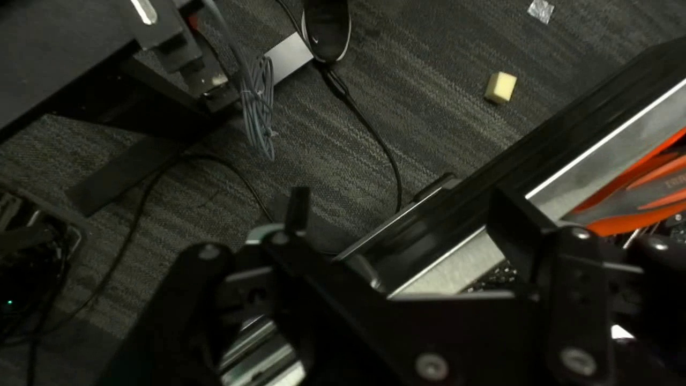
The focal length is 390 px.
What depth would a depth sensor at the camera report for pixel (x=638, y=299), in centimetres? Tell me briefly. Somewhere near 10.3 cm.
